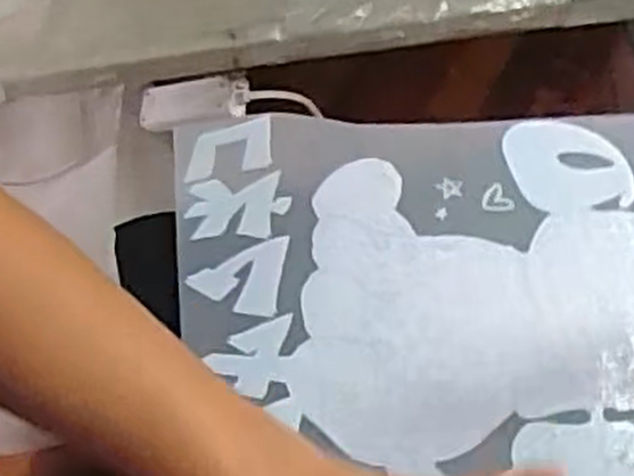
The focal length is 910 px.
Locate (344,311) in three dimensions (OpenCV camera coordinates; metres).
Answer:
(0.014, 0.040, 0.514)

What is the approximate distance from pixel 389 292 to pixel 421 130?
0.338 ft

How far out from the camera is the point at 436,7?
0.742m

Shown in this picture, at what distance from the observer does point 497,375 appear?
1.702ft

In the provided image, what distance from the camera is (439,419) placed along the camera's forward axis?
505 mm

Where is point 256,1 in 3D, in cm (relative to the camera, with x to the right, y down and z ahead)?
(-4.9, -19.1, 72.3)

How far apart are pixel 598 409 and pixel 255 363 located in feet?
0.602

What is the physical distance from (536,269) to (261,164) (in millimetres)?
168

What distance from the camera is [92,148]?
980 mm

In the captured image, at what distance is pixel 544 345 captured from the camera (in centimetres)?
52.7

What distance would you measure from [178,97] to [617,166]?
44.0 cm

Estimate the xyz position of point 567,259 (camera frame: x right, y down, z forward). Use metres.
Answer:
(0.140, 0.011, 0.545)

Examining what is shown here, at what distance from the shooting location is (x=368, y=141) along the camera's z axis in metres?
0.550

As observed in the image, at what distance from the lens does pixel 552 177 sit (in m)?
0.556

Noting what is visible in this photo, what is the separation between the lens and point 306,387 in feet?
1.648

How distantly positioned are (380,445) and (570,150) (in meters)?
0.209

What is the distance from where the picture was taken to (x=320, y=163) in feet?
1.792

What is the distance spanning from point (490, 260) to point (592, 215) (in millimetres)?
67
